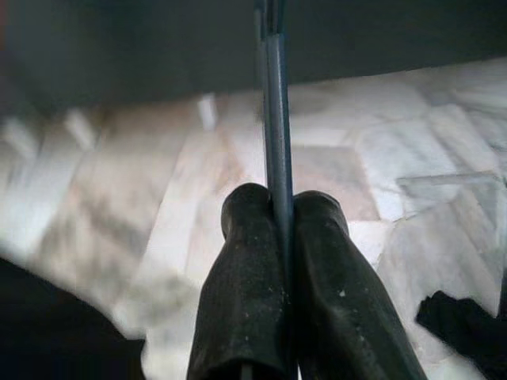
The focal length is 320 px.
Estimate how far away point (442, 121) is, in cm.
102.7
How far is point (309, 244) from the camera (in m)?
0.068
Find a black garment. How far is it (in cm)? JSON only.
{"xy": [460, 322], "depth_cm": 71.3}
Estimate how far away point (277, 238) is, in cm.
7.3
